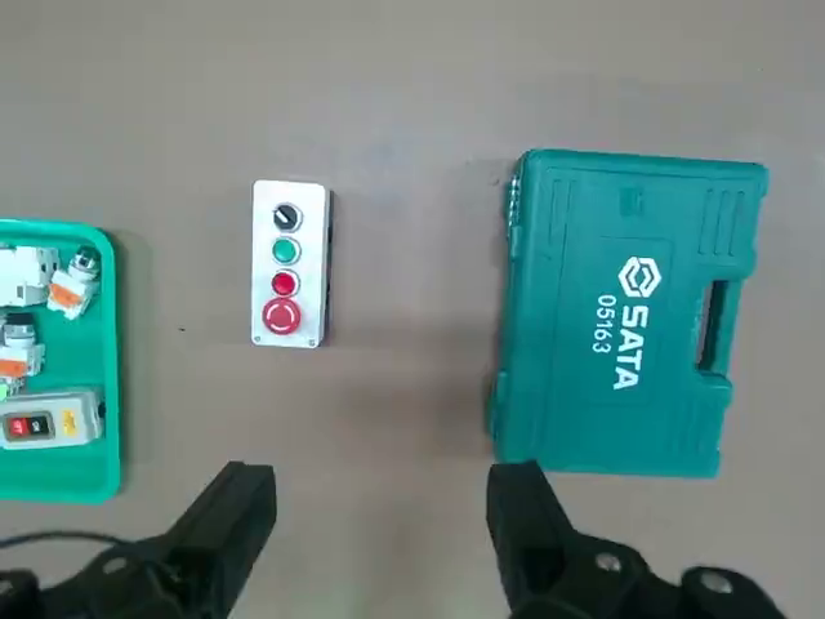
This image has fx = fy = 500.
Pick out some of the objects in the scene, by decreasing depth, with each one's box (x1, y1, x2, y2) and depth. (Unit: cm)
green plastic tray: [0, 219, 121, 503], 59.0 cm
green plastic tool case: [489, 150, 767, 477], 51.2 cm

